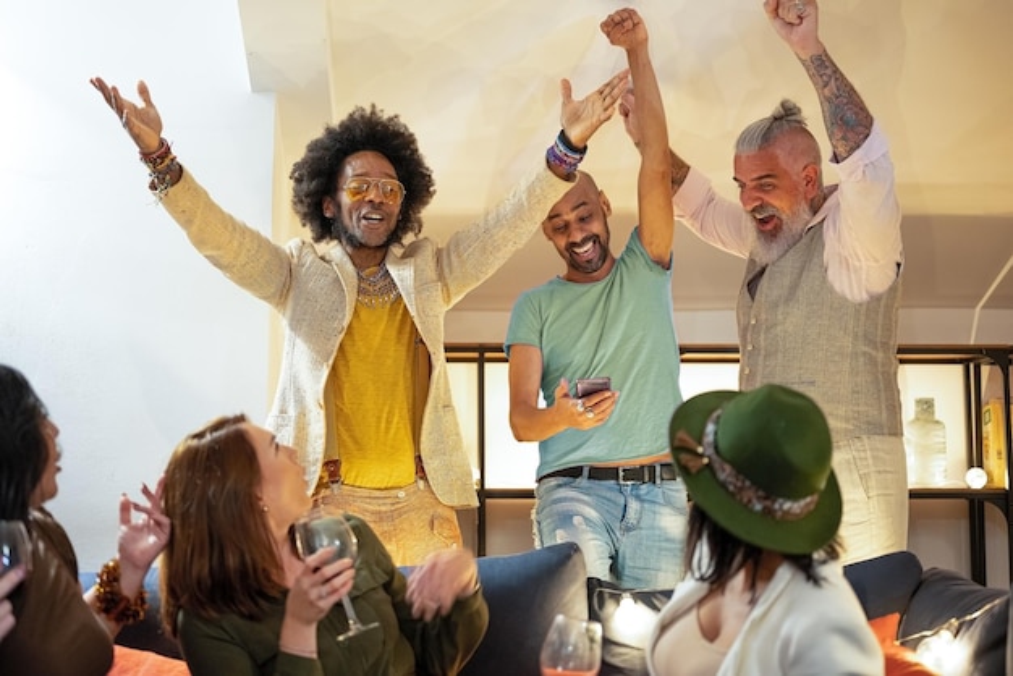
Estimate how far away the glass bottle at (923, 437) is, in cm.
522.7
